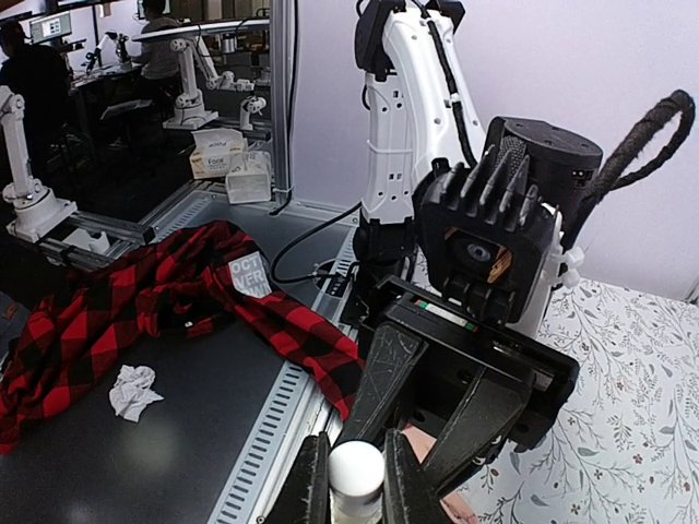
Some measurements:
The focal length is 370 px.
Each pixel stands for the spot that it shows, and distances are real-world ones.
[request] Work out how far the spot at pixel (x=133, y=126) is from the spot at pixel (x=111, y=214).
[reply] It comes to 92.9 centimetres.
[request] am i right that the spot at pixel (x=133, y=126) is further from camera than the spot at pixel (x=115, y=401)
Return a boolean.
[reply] True
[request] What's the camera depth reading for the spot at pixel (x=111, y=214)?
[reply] It's about 212.2 centimetres away.
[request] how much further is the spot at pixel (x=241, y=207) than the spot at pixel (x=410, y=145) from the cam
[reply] Roughly 35.4 centimetres farther from the camera.
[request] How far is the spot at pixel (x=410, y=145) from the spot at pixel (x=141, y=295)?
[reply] roughly 43.4 centimetres
